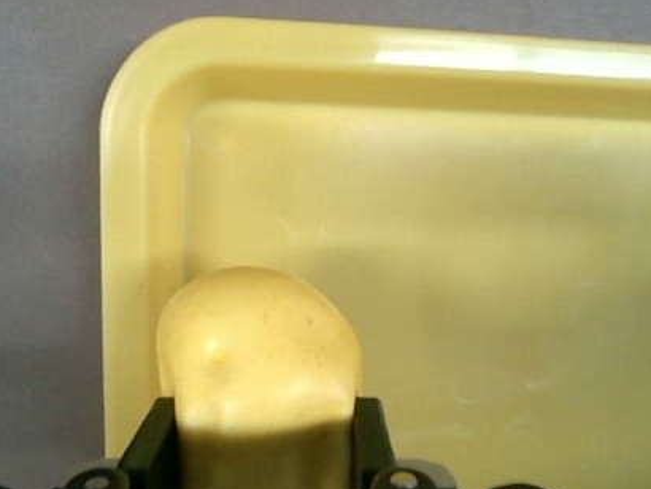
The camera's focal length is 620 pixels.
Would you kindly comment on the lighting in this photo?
The lighting is uneven, with a bright glare along the top rim and shadow towards the bottom.

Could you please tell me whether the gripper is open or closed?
The gripper is closed around an object.

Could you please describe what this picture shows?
A gripper with dark jaws holds a smooth, rounded yellow object with small specks over a yellow tray on a grey surface.

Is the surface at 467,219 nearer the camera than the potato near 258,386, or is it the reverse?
The potato near 258,386

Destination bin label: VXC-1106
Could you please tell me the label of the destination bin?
VXC-1106

